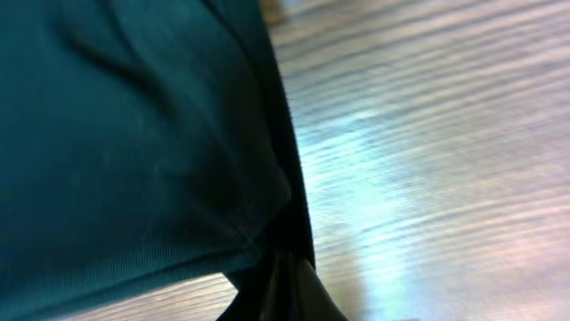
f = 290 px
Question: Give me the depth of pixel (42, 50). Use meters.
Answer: 0.153 meters.

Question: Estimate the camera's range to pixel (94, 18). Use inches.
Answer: 5.6 inches.

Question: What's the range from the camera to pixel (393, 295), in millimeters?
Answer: 277 millimeters.

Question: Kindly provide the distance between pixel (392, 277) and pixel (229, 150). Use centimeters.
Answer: 19.2 centimeters.

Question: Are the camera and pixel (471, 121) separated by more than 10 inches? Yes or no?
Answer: No.

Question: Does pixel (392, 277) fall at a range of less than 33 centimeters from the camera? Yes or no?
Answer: Yes.

